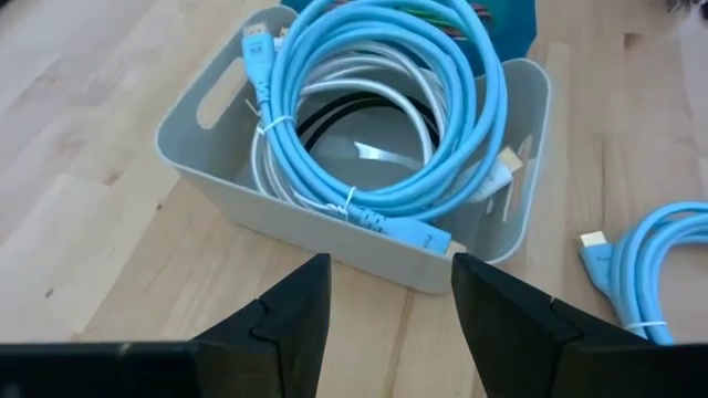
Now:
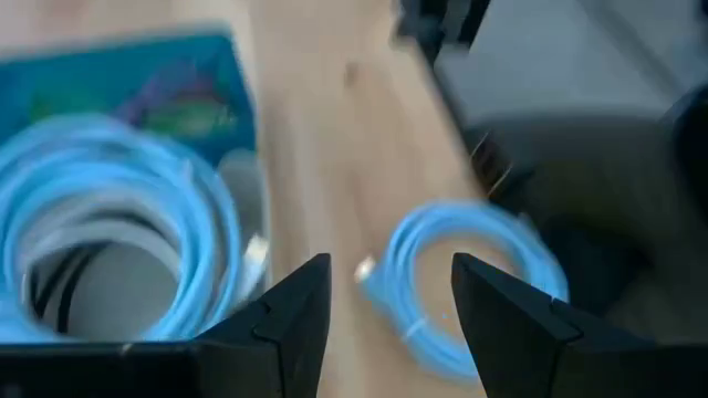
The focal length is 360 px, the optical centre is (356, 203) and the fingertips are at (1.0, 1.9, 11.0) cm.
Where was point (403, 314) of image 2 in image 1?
[635, 310]
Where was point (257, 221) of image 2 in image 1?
[514, 134]
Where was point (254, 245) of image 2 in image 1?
[509, 153]
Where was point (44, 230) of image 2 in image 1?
[333, 67]
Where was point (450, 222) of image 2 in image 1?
out of view
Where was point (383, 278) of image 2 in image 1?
[616, 264]
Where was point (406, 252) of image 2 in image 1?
[653, 252]
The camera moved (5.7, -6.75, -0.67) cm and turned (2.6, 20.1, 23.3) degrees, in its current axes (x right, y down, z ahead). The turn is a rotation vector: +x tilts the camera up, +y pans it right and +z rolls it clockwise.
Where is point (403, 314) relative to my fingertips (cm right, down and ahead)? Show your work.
Same point in image 1: (635, 310)
Lens distortion: small
Corrected for the turn = (635, 310) rotated by (-2.6, -20.1, -23.3) degrees = (492, 230)
Disparity in x = 492 − 403 = 89 px
Pixels from centre = 492 − 356 = 136 px
Depth = (focal length × move right − pixels from centre × move ahead) ÷ disparity = (360 × 5.7 − 136 × (-0.67)) ÷ 89 = (2052 − (-91.12)) ÷ 89 = 2143.12 ÷ 89 = 24.1 cm
Right of the camera = (x − centre x) × depth ÷ focal length = (403 − 356) × 24.1 ÷ 360 = 3.1 cm
Down from the camera = (y − centre y) × depth ÷ focal length = (314 − 203) × 24.1 ÷ 360 = 7.4 cm
Offset = (right, down, depth) − fingertips = (3.1, 7.4, 24.1) − (1.0, 1.9, 11.0) = (2.1, 5.5, 13.1) cm
Between the fingers? no
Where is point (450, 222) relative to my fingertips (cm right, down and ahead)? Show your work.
Same point in image 1: out of view, so can't triangulate
Estimated depth ≈ 28.6 cm
Right of the camera = (x − centre x) × depth ÷ focal length = (450 − 356) × 28.6 ÷ 360 = 7.5 cm
Down from the camera = (y − centre y) × depth ÷ focal length = (222 − 203) × 28.6 ÷ 360 = 1.5 cm
Offset = (right, down, depth) − fingertips = (7.5, 1.5, 28.6) − (1.0, 1.9, 11.0) = (6.5, -0.4, 17.6) cm
Between the fingers? no
